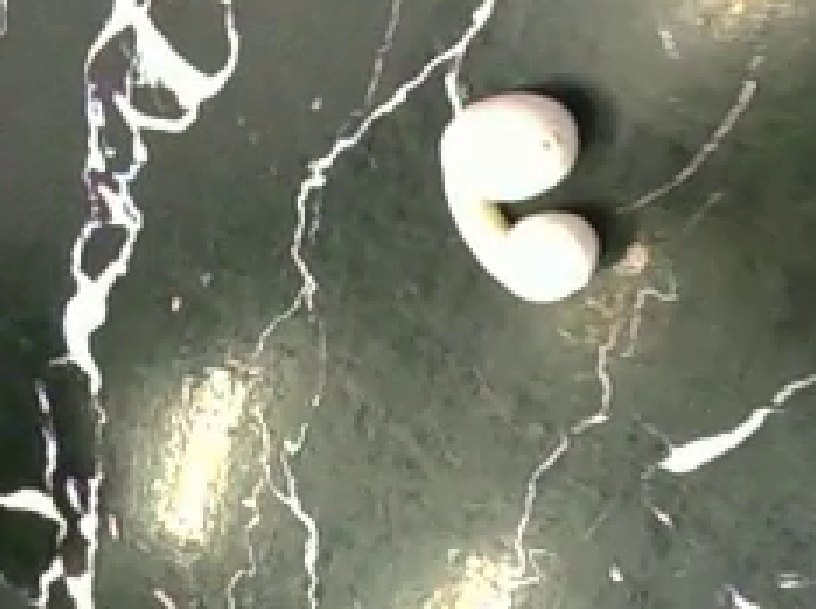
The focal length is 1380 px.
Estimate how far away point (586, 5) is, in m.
0.177
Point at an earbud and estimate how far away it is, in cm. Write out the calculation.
Pixel: (516, 141)
Edges: (497, 95), (537, 301)
Size in the image = sqrt((537 - 497)**2 + (301 - 95)**2) = 210 px
Actual size ~ 2.8 cm
Depth = focal length * actual size / size in the image = 1380 * 2.8 / 210 = 18.4 cm
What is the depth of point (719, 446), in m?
0.194
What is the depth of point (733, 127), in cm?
17.4
